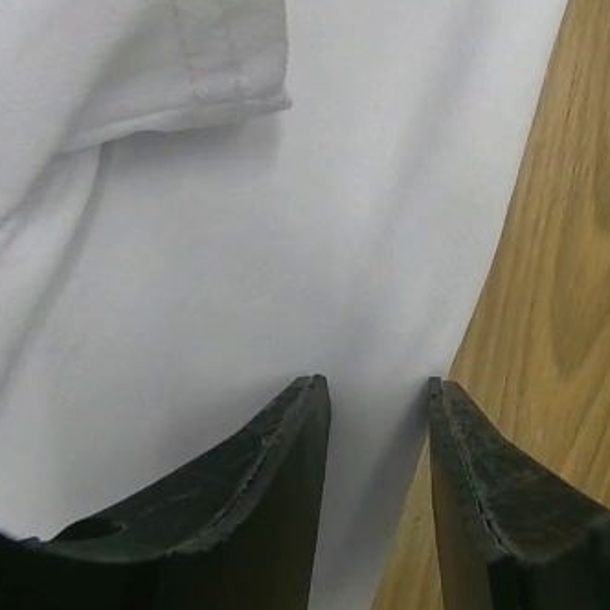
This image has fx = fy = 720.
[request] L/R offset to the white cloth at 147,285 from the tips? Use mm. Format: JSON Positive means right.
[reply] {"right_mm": -43}
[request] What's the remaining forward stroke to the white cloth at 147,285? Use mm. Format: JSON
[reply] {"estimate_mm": 10}
